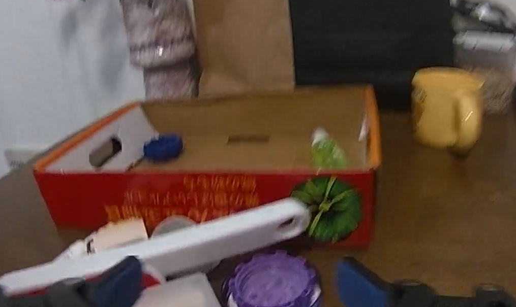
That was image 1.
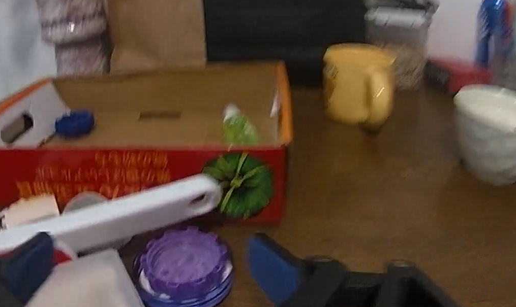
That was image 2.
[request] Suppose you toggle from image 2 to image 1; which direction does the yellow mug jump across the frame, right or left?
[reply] Right
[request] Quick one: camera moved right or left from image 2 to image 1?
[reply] Left
